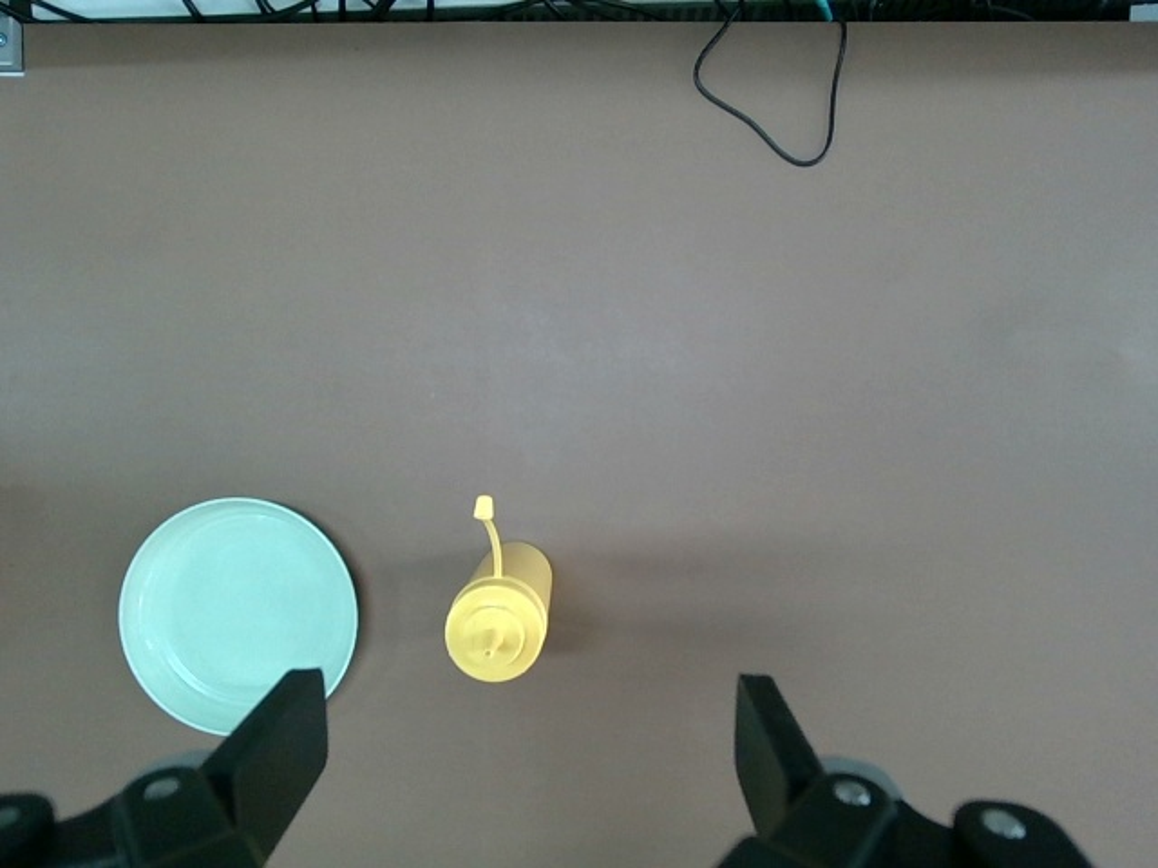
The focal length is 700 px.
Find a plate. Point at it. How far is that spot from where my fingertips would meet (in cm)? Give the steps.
Where the fingertips would meet: at (537, 691), depth ≈ 16.4 cm
Plate: at (239, 597), depth ≈ 59.1 cm
Forward = object depth − fingertip depth = 59.1 − 16.4 = 42.7 cm
Right of the fingertips ≈ -28.1 cm
Down from the fingertips ≈ 7.7 cm
Distance = √(forward² + right² + down²) = √(42.7² + (-28.1)² + 7.7²) = 51.7 cm
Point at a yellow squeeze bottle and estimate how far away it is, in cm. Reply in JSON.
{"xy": [496, 622], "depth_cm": 42.5}
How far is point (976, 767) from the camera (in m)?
0.595
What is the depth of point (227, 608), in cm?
59.1
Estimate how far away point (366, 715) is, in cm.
59.8
